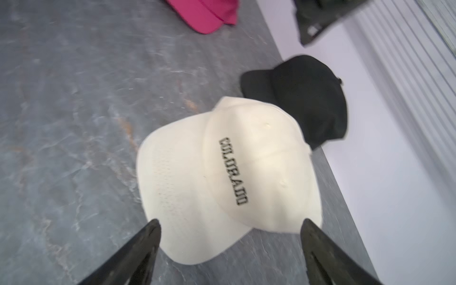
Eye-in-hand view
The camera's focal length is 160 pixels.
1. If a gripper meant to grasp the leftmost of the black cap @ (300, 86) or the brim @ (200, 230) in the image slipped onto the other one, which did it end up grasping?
the black cap
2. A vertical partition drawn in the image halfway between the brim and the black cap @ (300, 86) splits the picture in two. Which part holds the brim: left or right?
left
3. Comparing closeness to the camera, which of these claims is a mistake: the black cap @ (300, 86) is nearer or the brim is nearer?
the black cap is nearer
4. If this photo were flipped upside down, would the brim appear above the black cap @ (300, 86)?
yes
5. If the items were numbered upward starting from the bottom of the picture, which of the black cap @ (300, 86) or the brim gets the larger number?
the black cap
